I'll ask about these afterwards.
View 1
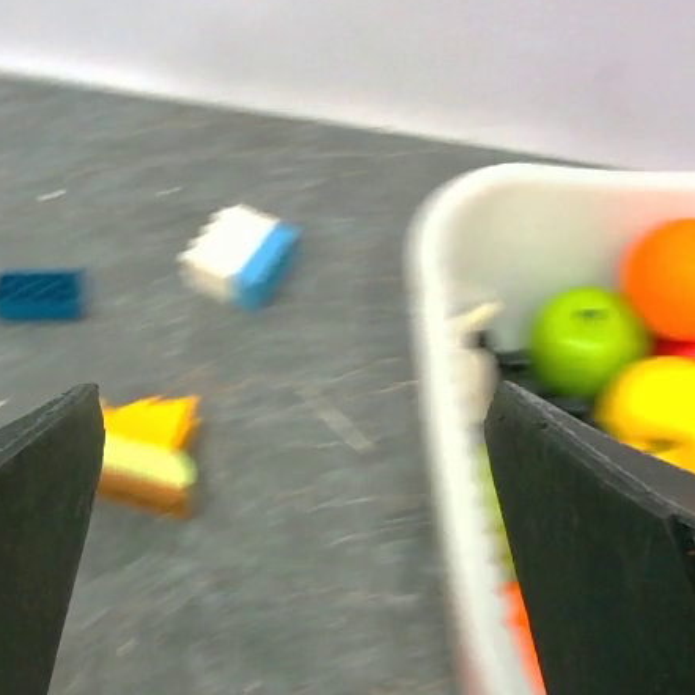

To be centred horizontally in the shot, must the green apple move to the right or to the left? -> Left
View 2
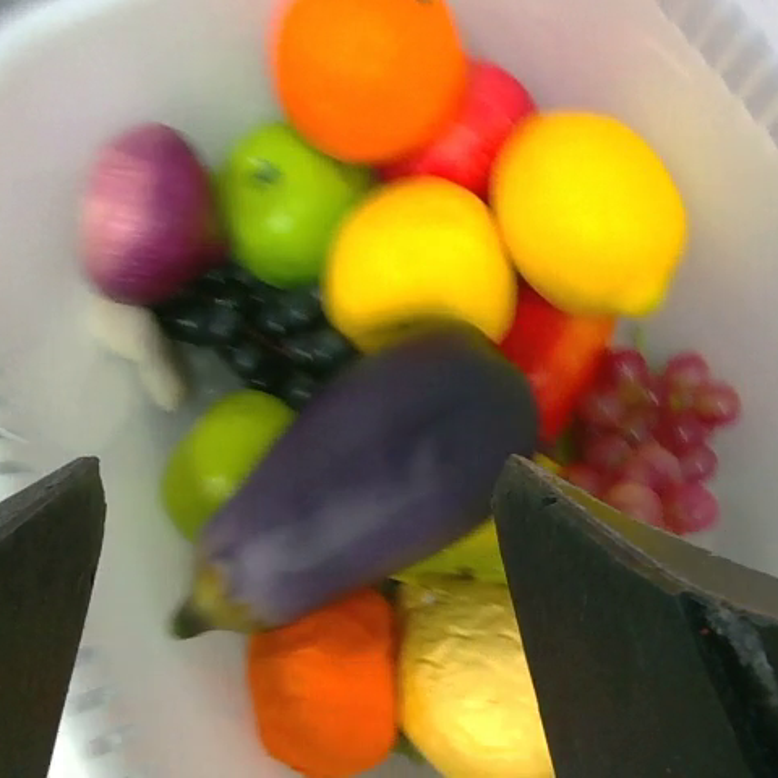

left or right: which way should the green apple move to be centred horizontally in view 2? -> Right
